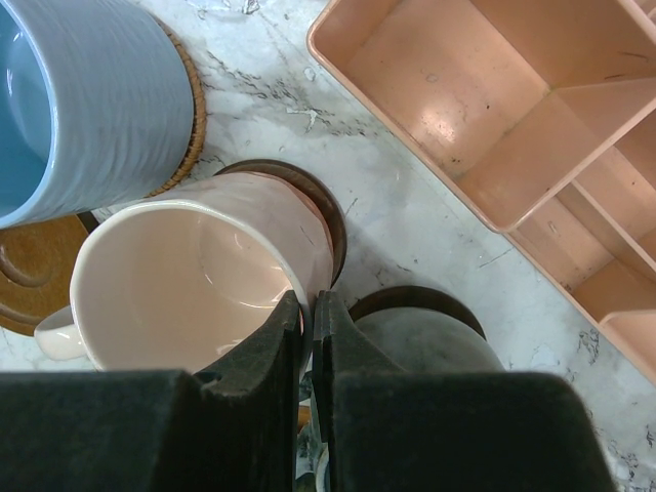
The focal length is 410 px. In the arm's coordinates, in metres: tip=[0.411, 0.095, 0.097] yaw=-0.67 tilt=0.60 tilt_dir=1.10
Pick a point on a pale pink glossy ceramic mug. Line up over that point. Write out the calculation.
Pale pink glossy ceramic mug: pixel (182, 272)
Spot straight below the gripper: (324, 265)
Gap right in the picture ≈ -0.067 m
Gap up in the picture ≈ -0.006 m
Picture right, in the arm's axes = (cos(yaw), sin(yaw)) = (cos(-0.67), sin(-0.67)) = (0.784, -0.621)
Picture up, in the arm's axes = (-sin(yaw), cos(yaw)) = (0.621, 0.784)
Move = gap right × picture right + gap up × picture up = -0.067 × (0.784, -0.621) + (-0.006) × (0.621, 0.784) = (-0.056, 0.037) m
New position = tip + move = (0.411, 0.095) + (-0.056, 0.037) = (0.355, 0.132) m
Length of the move = √((-0.056)² + 0.037²) = 0.067 m
Lined up before the move (within 0.02 m)? 0.067 ≥ 0.02, so no
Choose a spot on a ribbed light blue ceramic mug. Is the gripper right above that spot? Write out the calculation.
Ribbed light blue ceramic mug: pixel (96, 101)
Spot straight below the gripper: (324, 265)
Gap right in the picture ≈ -0.074 m
Gap up in the picture ≈ 0.069 m
Picture right, in the arm's axes = (cos(yaw), sin(yaw)) = (cos(-0.67), sin(-0.67)) = (0.784, -0.621)
Picture up, in the arm's axes = (-sin(yaw), cos(yaw)) = (0.621, 0.784)
Move = gap right × picture right + gap up × picture up = -0.074 × (0.784, -0.621) + 0.069 × (0.621, 0.784) = (-0.015, 0.100) m
New position = tip + move = (0.411, 0.095) + (-0.015, 0.100) = (0.396, 0.195) m
Length of the move = √((-0.015)² + 0.100²) = 0.101 m
Lined up (within 0.02 m)? 0.101 ≥ 0.02, so no
